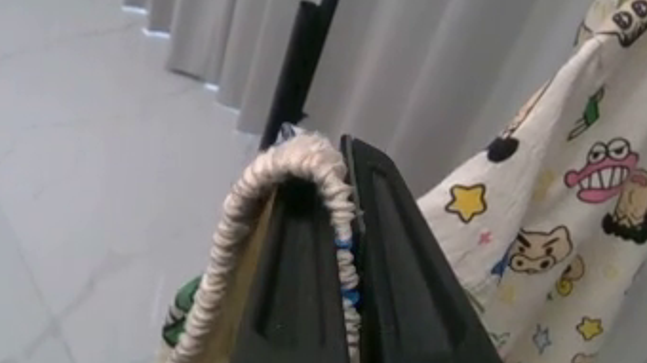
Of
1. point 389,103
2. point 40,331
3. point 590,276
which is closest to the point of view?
point 590,276

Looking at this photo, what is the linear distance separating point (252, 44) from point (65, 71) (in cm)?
57.8

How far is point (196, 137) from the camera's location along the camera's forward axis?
5.720ft

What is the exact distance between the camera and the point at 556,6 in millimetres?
1128

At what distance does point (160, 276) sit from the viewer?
129.9cm

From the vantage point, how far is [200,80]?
6.528ft

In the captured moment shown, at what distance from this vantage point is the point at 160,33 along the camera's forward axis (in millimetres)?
2167

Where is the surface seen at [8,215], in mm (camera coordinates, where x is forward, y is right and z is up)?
(1312, -692, -74)

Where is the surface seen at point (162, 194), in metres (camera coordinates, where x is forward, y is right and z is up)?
(1.509, -0.400, -0.031)

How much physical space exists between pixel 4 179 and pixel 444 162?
1.004 m

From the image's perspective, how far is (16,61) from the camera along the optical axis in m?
1.782

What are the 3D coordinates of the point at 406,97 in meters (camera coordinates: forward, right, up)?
(1.416, 0.182, 0.191)

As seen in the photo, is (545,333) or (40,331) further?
(40,331)

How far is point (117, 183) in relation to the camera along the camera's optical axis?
149.4 cm

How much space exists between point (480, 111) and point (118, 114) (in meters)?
1.000

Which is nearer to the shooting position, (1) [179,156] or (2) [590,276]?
(2) [590,276]

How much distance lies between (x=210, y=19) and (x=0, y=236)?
0.952 meters

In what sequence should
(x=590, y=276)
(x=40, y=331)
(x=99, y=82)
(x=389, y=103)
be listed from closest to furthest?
(x=590, y=276) < (x=40, y=331) < (x=389, y=103) < (x=99, y=82)

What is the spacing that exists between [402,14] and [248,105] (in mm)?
596

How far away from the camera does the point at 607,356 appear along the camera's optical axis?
114.5 cm

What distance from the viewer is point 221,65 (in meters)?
1.912

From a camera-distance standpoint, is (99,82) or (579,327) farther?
(99,82)

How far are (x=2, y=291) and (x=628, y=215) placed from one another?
1.084m
